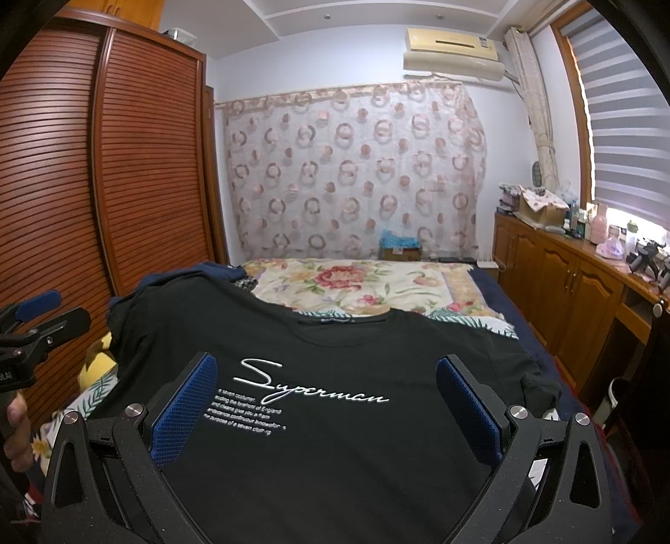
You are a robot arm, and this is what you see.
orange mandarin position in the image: No orange mandarin in view.
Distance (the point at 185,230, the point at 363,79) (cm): 179
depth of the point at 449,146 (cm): 181
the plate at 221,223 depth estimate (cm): Not in frame.
